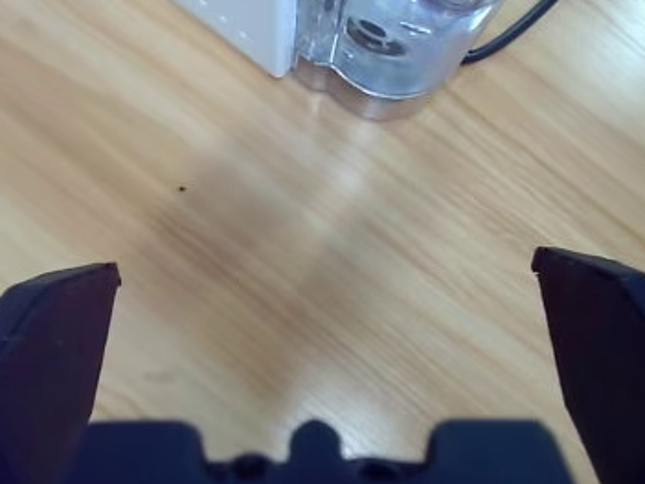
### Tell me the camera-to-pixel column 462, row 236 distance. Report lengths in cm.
28.1

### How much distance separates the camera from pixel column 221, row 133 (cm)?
27.9

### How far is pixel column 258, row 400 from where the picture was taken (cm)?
25.6

